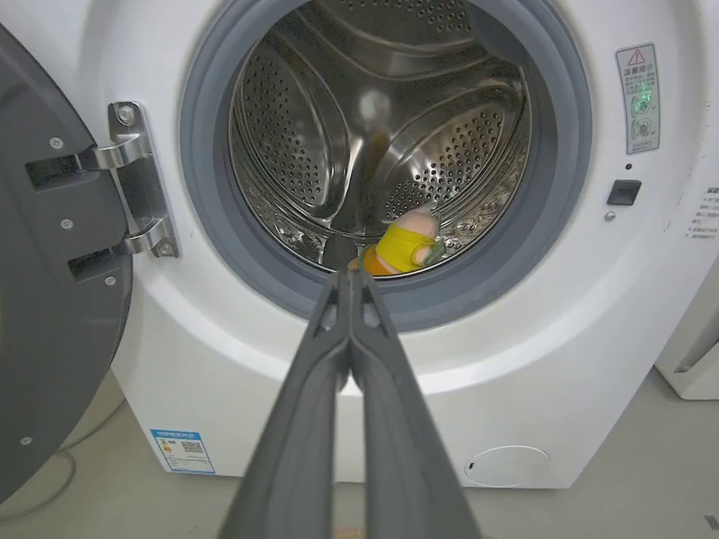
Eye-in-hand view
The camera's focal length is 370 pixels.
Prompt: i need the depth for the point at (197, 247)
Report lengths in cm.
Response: Looks like 35.5 cm.

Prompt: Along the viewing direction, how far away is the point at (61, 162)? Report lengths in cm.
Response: It's roughly 25.7 cm from the lens.

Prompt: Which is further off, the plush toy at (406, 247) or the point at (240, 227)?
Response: The plush toy at (406, 247) is more distant.

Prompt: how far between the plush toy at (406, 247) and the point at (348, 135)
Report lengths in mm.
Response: Straight line: 253 mm.

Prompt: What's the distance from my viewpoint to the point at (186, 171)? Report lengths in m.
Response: Roughly 0.312 m.

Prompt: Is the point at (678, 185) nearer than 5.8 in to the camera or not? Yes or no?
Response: No.

